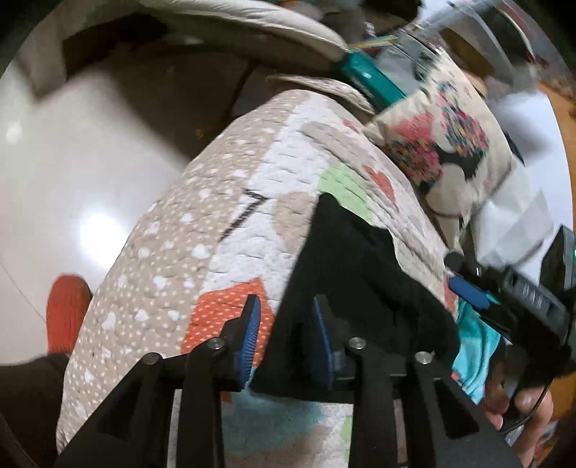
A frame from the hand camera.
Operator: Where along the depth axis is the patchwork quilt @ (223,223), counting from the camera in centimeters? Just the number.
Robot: 19.0
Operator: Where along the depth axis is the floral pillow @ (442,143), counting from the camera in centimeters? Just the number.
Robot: 35.8
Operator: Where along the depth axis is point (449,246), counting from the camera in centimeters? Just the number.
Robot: 49.2
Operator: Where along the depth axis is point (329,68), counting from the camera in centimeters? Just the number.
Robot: 37.5
